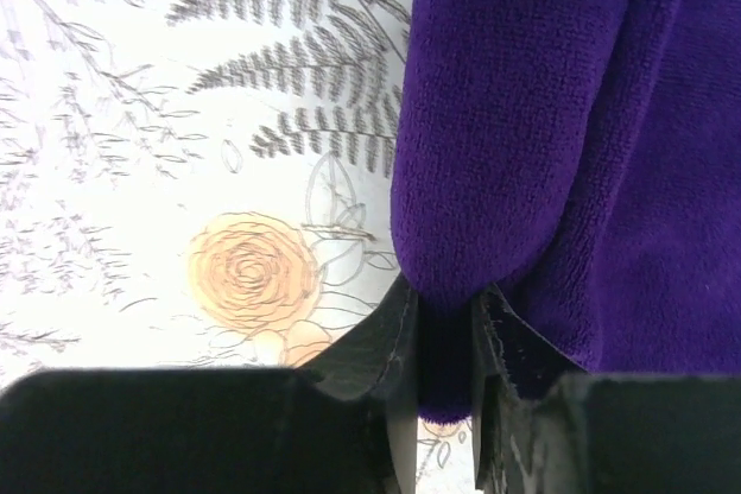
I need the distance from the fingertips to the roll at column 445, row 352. 26 mm
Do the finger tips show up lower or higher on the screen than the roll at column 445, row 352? higher
